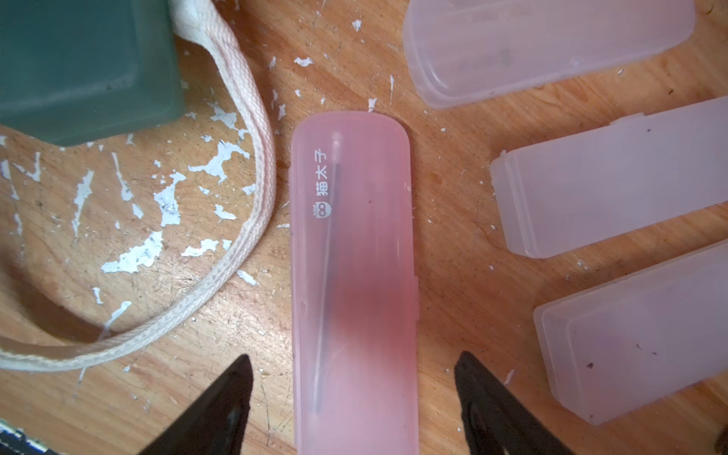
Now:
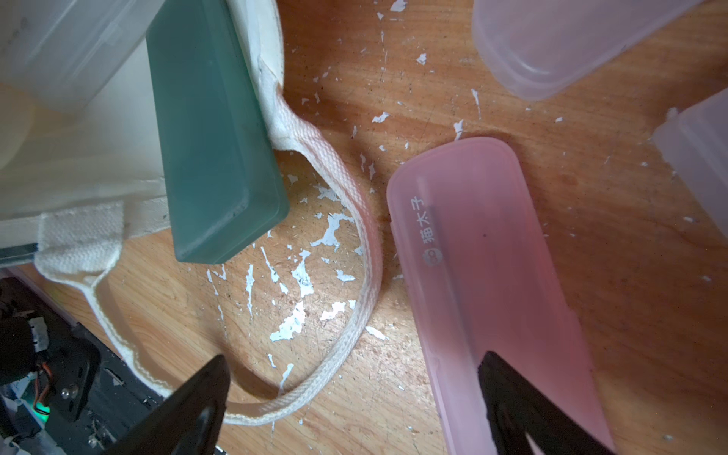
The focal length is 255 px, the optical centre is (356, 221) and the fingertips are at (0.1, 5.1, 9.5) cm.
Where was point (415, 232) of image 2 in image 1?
[311, 183]
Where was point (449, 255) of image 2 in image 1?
[336, 212]
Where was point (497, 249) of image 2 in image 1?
[376, 217]
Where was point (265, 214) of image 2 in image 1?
[151, 105]
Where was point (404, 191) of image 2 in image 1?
[310, 141]
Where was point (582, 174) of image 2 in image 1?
[446, 177]
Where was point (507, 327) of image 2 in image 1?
[368, 284]
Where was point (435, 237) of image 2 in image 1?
[329, 192]
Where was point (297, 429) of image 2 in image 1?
[120, 376]
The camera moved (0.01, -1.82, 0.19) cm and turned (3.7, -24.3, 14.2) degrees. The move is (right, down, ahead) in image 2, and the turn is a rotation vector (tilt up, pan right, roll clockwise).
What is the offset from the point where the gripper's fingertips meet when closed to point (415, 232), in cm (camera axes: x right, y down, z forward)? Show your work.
Match in image 1: (311, 183)
Lens distortion: small, but non-square pixels can throw off triangulation
Depth by eye ≈ 16.0 cm
Right of the camera = (x - centre x) × depth / focal length = (415 - 356) × 16.0 / 255 = 3.7 cm
Down from the camera = (y - centre y) × depth / focal length = (232 - 221) × 16.0 / 255 = 0.7 cm
Offset = (right, down, depth) - fingertips = (3.7, 0.7, 16.0) - (0.1, 5.1, 9.5) = (3.6, -4.4, 6.5) cm
Between the fingers? no
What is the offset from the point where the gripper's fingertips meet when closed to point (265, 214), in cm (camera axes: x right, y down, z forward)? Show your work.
Match in image 1: (151, 105)
Lens distortion: small, but non-square pixels can throw off triangulation
Depth by eye ≈ 14.1 cm
Right of the camera = (x - centre x) × depth / focal length = (265 - 356) × 14.1 / 255 = -5.0 cm
Down from the camera = (y - centre y) × depth / focal length = (214 - 221) × 14.1 / 255 = -0.4 cm
Offset = (right, down, depth) - fingertips = (-5.0, -0.4, 14.1) - (0.1, 5.1, 9.5) = (-5.1, -5.5, 4.6) cm
Between the fingers? no
